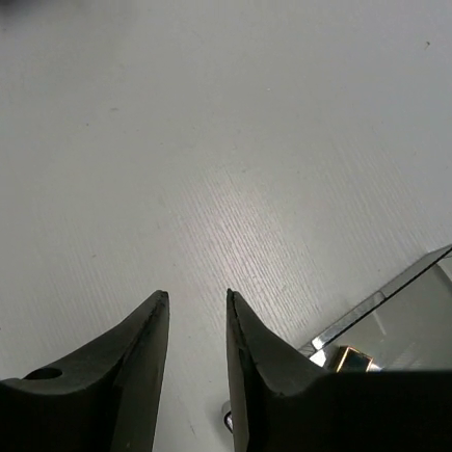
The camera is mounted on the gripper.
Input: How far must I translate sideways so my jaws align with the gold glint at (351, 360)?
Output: 122 mm to the right
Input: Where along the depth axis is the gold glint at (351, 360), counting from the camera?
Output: Around 344 mm
